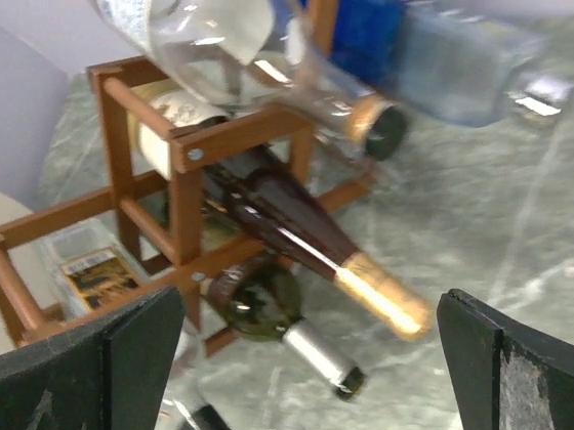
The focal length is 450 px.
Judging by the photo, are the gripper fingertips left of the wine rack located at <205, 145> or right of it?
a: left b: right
b: right
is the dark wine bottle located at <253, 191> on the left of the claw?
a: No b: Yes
b: Yes
